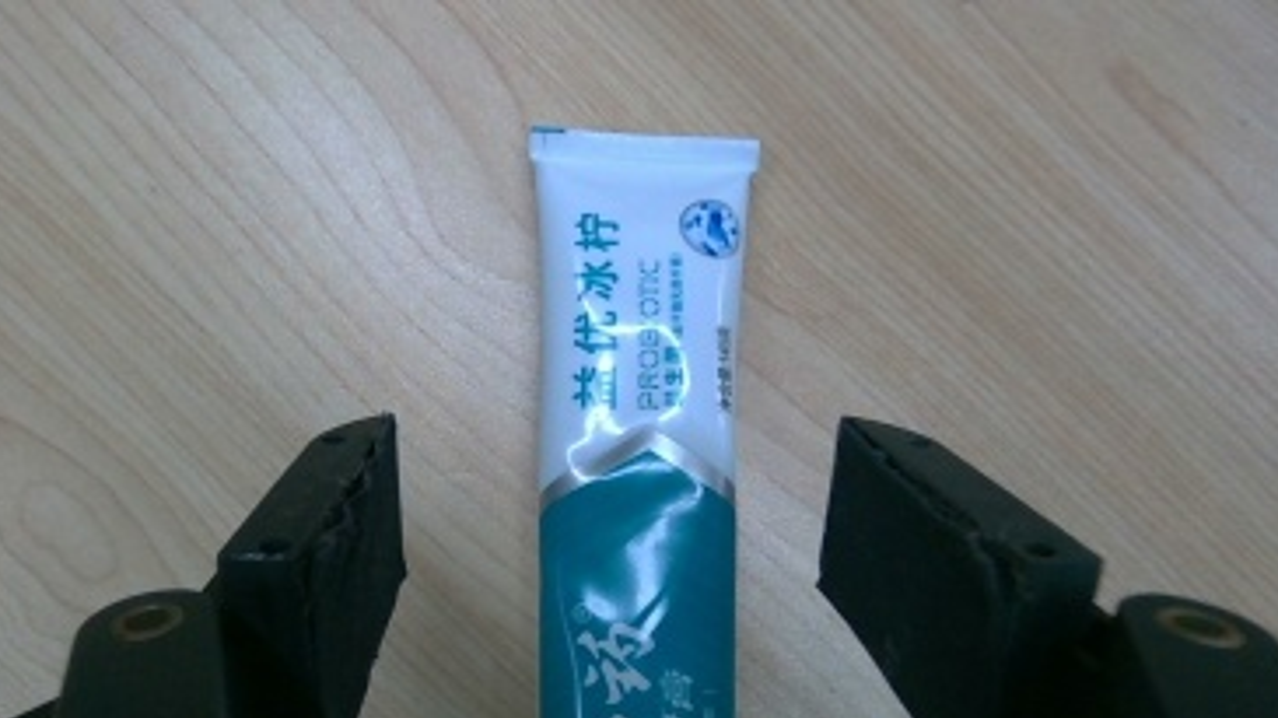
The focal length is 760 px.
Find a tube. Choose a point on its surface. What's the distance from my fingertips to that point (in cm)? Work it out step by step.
Where the fingertips would meet: at (608, 464), depth ≈ 11.2 cm
Tube: at (642, 527), depth ≈ 13.2 cm
Ahead = object depth - fingertip depth = 13.2 - 11.2 = 2.0 cm
Right of the fingertips ≈ 0.7 cm
Down from the fingertips ≈ 1.2 cm
Distance = √(ahead² + right² + down²) = √(2.0² + 0.7² + 1.2²) = 2.4 cm
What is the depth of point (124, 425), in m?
0.153
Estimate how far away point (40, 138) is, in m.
0.161
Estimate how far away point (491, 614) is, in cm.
14.9
